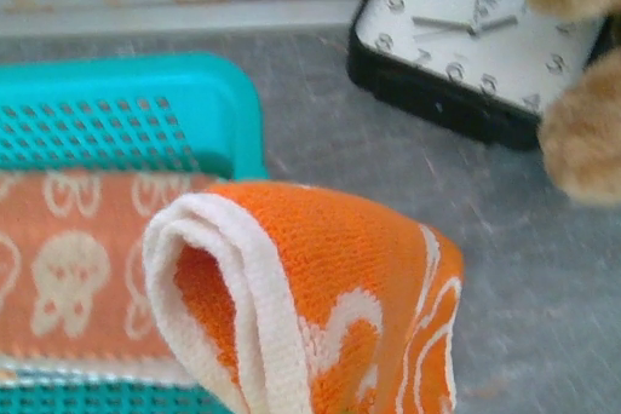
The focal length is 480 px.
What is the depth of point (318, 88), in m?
0.336
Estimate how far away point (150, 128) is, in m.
0.263
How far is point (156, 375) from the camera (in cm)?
27.8
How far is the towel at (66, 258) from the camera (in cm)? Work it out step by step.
Actual size: about 13.5 cm
Edge pixels: (66, 168), (66, 381)
Size in pixels = 381 - 168 = 213 px
Depth = focal length * actual size / size in pixels = 480 * 13.5 / 213 = 30.4 cm
